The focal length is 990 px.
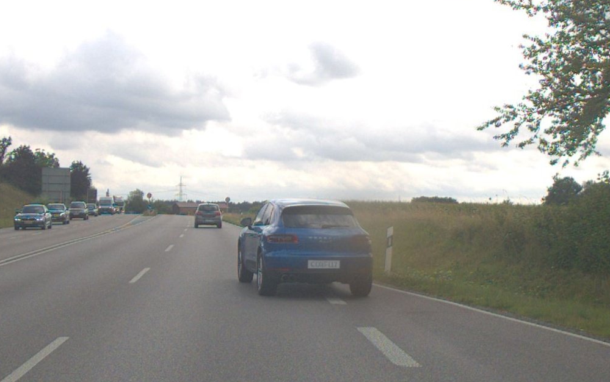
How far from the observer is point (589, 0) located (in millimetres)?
22888

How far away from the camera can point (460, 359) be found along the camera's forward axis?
9.98 meters

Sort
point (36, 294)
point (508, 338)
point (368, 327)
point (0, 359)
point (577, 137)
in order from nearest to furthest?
point (0, 359)
point (508, 338)
point (368, 327)
point (36, 294)
point (577, 137)

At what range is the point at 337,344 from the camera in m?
10.9

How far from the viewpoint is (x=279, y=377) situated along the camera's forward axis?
8.78 m

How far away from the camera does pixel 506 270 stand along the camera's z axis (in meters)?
22.1

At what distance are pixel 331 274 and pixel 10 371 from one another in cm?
737

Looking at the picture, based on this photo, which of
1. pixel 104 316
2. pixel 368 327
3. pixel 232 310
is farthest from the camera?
pixel 232 310

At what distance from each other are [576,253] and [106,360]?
13.2 m

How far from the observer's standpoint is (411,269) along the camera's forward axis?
24.7 m

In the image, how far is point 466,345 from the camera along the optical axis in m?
11.0

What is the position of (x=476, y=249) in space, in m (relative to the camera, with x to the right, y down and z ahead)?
(4.29, 1.40, 24.95)

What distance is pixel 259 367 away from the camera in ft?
30.2

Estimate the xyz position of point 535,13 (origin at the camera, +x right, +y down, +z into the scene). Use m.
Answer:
(5.25, -3.86, 22.84)

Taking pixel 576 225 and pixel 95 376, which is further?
pixel 576 225

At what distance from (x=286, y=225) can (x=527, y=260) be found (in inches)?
320

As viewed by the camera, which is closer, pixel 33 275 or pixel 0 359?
pixel 0 359

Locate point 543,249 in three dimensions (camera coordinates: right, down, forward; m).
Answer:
(5.16, 1.21, 21.66)

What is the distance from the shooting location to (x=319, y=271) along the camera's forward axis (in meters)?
15.6

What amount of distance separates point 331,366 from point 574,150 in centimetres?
1737

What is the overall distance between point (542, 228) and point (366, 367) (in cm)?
1382

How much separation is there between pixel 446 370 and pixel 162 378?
2.66 meters

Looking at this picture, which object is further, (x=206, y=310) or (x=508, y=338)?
(x=206, y=310)
